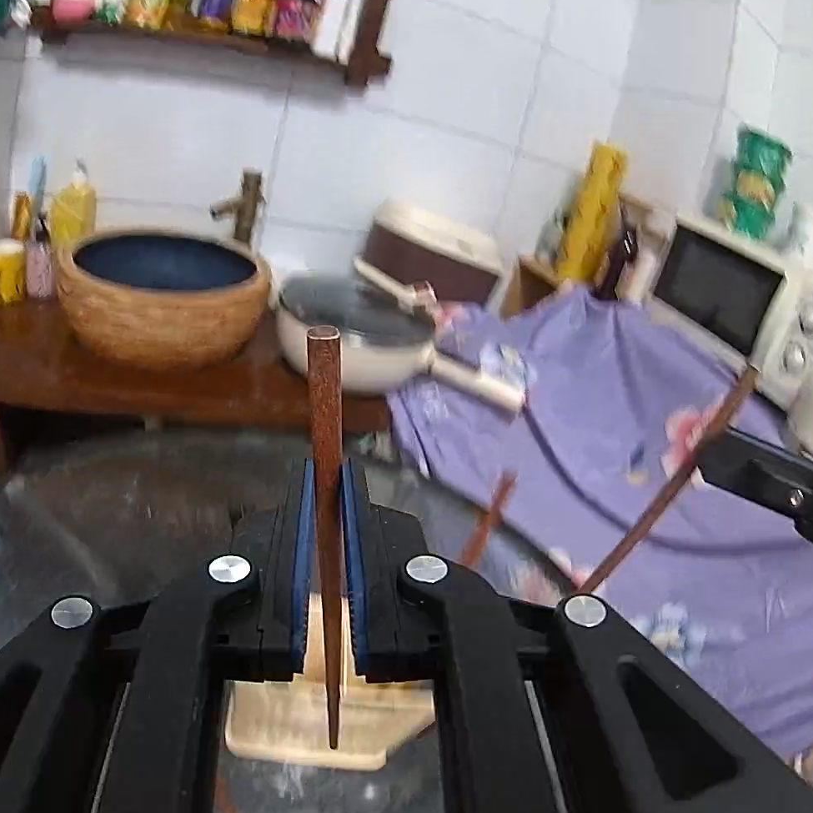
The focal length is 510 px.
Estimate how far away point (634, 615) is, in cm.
62.8
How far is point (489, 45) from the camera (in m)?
1.052
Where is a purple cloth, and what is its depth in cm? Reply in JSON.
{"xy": [588, 423], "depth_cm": 87.6}
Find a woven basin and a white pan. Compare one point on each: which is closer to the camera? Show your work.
Woven basin: pixel (153, 298), depth: about 71.0 cm
White pan: pixel (388, 347), depth: about 81.2 cm
Comparison: 71.0 < 81.2
Closer: woven basin
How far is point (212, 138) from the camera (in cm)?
102.7
